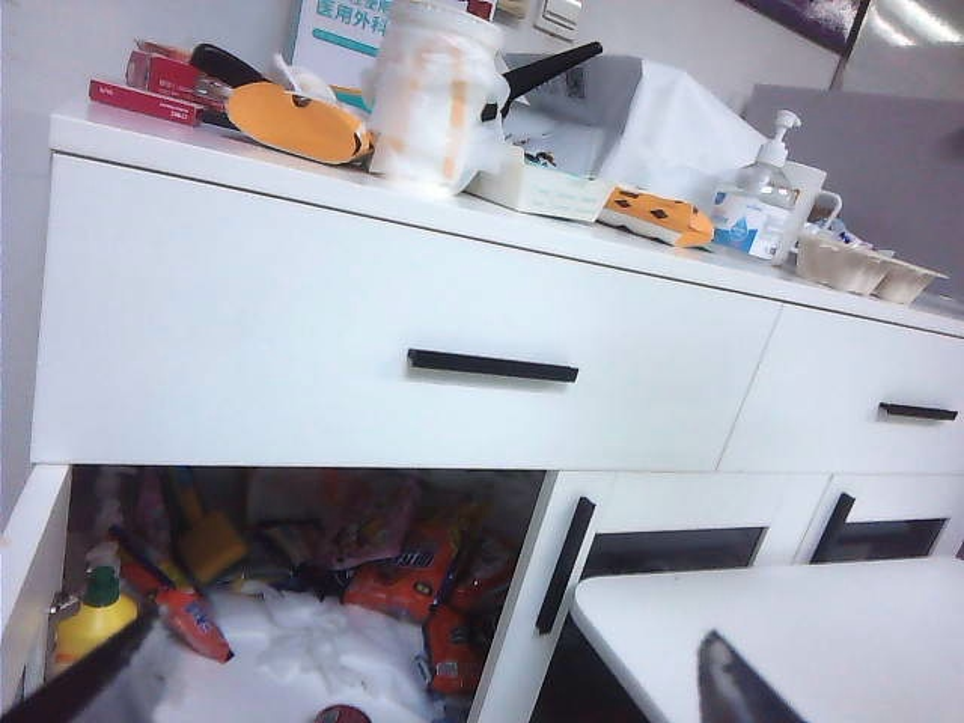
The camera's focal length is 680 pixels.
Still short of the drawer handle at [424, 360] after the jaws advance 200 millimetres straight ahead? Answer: yes
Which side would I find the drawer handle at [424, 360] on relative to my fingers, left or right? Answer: Left!
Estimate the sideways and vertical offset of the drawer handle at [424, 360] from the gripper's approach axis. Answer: Left by 46 millimetres; down by 158 millimetres
